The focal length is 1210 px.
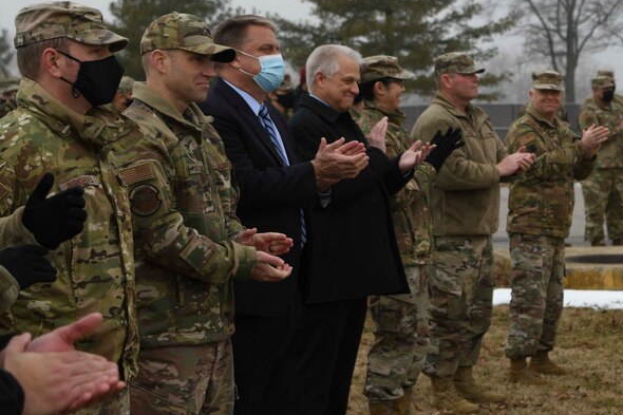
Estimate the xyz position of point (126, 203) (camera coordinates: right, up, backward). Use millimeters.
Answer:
(-588, 13, -3843)

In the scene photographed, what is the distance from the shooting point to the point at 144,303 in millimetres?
4383

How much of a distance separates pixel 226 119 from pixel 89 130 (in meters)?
1.80

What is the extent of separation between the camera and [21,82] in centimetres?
358

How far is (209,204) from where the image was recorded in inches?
182

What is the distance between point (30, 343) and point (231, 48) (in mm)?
2968

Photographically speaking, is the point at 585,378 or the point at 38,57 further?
the point at 585,378

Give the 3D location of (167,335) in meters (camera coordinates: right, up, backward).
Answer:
(-0.52, -0.46, -4.37)

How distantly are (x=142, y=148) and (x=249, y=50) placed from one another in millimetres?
1475

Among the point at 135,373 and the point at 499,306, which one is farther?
the point at 499,306

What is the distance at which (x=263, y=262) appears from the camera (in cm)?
451

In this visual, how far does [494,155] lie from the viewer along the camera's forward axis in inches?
318

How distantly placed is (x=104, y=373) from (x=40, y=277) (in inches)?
38.0

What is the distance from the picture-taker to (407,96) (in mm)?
40859

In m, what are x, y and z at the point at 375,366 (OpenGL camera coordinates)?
(0.38, -0.94, -7.12)

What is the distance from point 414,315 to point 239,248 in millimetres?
2904

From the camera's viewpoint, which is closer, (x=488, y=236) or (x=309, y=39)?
(x=488, y=236)

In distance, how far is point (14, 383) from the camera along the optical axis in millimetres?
2214

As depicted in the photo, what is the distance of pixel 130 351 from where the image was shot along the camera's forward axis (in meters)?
3.79

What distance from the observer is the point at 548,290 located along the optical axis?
28.2ft

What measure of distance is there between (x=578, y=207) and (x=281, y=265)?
2038cm

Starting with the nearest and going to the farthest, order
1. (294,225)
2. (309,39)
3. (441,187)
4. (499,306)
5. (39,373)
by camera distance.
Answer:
(39,373) < (294,225) < (441,187) < (499,306) < (309,39)

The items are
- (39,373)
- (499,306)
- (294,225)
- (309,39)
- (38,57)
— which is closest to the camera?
(39,373)
